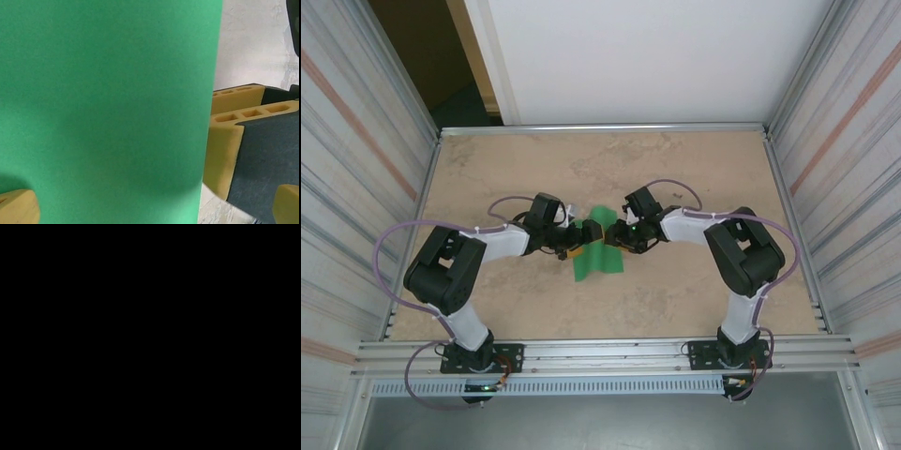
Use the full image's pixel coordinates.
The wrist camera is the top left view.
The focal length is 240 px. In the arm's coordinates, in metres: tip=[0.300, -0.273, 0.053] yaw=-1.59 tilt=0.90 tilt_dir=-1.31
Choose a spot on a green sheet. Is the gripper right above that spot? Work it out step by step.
Green sheet: at (92, 87)
Where the gripper would land: (112, 177)
Gap right in the picture ≈ -0.006 m
Gap up in the picture ≈ 0.041 m
Picture right, in the arm's axes = (cos(yaw), sin(yaw)) = (cos(-1.59), sin(-1.59)) = (-0.019, -1.000)
Picture up, in the arm's axes = (-sin(yaw), cos(yaw)) = (1.000, -0.019)
Move = gap right × picture right + gap up × picture up = -0.006 × (-0.019, -1.000) + 0.041 × (1.000, -0.019) = (0.041, 0.005) m
New position = tip + move = (0.300, -0.273) + (0.041, 0.005) = (0.341, -0.268) m
Distance to move = √(0.041² + 0.005²) = 0.041 m
Lined up (within 0.02 m)? 0.041 ≥ 0.02, so no
